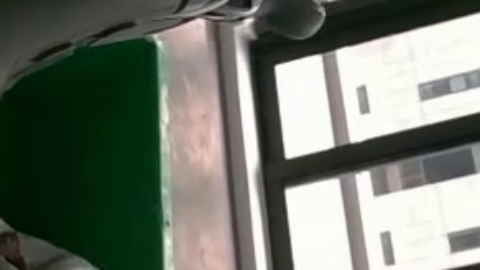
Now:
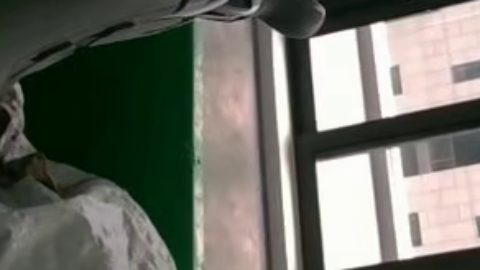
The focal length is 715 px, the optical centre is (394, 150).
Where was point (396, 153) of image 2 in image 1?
[366, 175]
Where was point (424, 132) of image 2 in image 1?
[393, 156]
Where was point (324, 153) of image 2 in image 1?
[293, 180]
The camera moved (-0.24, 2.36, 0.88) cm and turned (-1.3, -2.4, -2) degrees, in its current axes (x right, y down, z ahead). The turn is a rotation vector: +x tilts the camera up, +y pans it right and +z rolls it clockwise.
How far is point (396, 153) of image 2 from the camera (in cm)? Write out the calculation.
Same point in image 1: (366, 175)
Lens distortion: small
Corrected for the turn = (366, 175) rotated by (1.3, 2.4, 2) degrees = (395, 158)
Shift in y = 158 - 153 = 5 px, too small to triangulate
Estimated depth ~ 284.3 cm
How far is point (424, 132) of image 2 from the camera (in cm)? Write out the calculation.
Same point in image 1: (393, 156)
Lens distortion: small
Corrected for the turn = (393, 156) rotated by (1.3, 2.4, 2) degrees = (423, 140)
Shift in y = 140 - 132 = 8 px, too small to triangulate
Estimated depth ~ 281.9 cm
